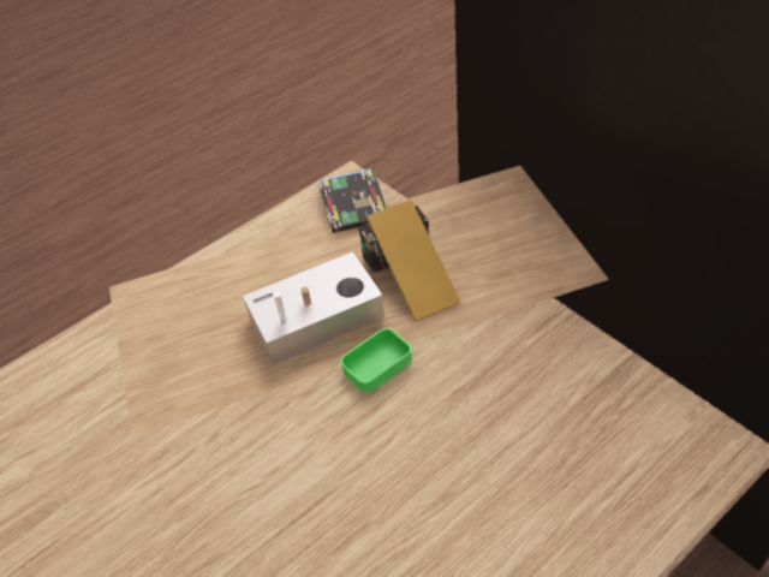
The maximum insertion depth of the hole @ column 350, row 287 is 2.9 cm.
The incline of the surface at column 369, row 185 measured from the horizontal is 11 degrees.
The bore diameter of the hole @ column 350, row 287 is 3.9 cm.
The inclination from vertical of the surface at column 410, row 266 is 61 degrees.
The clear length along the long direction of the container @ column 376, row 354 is 8.0 cm.
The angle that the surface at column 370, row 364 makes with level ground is 0 degrees.
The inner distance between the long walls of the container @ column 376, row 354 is 5.2 cm.
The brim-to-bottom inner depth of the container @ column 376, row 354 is 1.9 cm.
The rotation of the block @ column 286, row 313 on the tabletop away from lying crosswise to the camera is 26 degrees.
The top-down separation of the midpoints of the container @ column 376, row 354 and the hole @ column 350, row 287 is 10.4 cm.
